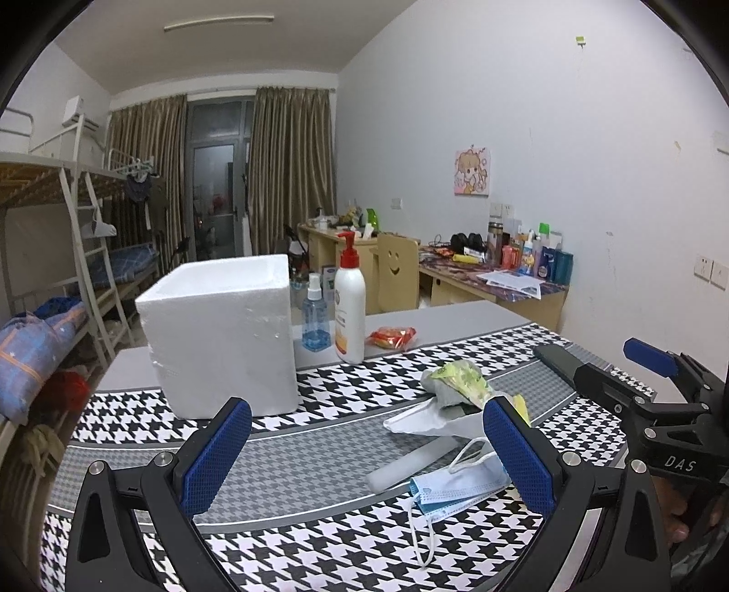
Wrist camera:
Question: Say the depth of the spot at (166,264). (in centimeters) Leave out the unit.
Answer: 296

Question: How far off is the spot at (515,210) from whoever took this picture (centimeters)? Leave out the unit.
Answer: 126

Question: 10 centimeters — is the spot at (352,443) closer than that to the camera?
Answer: No.

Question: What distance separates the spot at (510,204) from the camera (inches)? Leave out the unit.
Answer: 50

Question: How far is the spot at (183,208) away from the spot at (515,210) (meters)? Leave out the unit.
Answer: 3.73

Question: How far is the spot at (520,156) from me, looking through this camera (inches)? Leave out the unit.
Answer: 44

